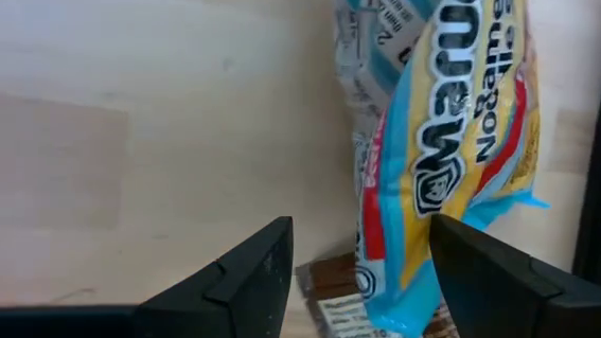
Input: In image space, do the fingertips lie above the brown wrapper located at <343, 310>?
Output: Yes.
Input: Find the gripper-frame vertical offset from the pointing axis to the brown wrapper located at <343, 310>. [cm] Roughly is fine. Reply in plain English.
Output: For the arm to point straight at the brown wrapper located at <343, 310>, its up/down shift in the end effector's frame is 5 cm down.
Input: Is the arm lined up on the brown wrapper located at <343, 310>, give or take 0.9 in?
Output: no
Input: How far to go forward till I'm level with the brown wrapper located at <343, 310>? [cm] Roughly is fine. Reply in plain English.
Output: In the pointing direction, the distance still to close between the jaws and the brown wrapper located at <343, 310> is 2 cm.
